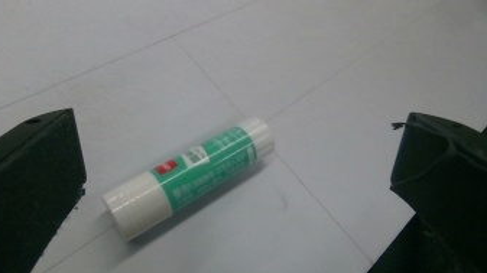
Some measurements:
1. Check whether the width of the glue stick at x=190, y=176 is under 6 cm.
Yes.
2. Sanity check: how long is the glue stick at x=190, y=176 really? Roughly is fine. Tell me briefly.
Around 9 cm, longest side.
